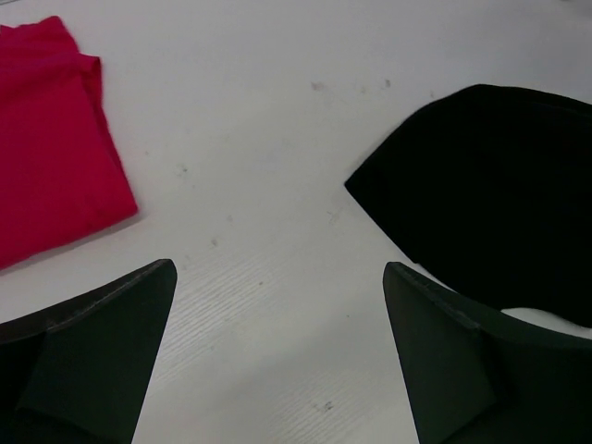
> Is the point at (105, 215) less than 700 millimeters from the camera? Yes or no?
Yes
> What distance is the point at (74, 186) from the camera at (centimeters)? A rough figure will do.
33 centimeters
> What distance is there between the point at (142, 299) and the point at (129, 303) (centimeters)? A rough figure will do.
1 centimeter
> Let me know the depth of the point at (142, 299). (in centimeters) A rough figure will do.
12 centimeters
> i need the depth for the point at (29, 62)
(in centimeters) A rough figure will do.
37 centimeters
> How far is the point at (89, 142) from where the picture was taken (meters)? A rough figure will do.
0.34 meters
